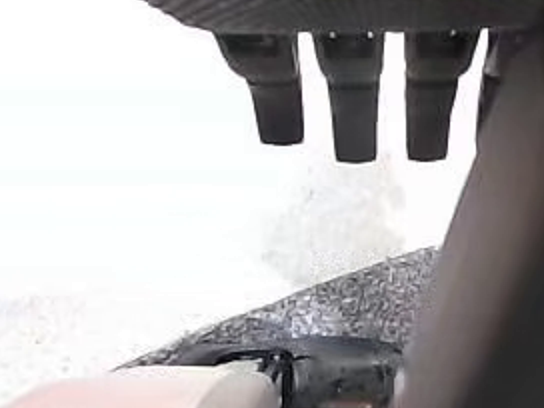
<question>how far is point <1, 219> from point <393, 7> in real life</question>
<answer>~55.8 cm</answer>
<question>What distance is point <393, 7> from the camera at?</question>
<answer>~7.0 cm</answer>
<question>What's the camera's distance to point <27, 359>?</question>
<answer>~54.3 cm</answer>
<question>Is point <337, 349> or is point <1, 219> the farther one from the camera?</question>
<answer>Point <1, 219></answer>
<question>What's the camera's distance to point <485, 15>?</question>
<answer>~6.5 cm</answer>
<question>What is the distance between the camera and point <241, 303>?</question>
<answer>~53.4 cm</answer>
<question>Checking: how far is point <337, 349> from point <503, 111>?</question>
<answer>~44.8 cm</answer>
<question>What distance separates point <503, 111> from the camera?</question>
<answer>~5.9 cm</answer>
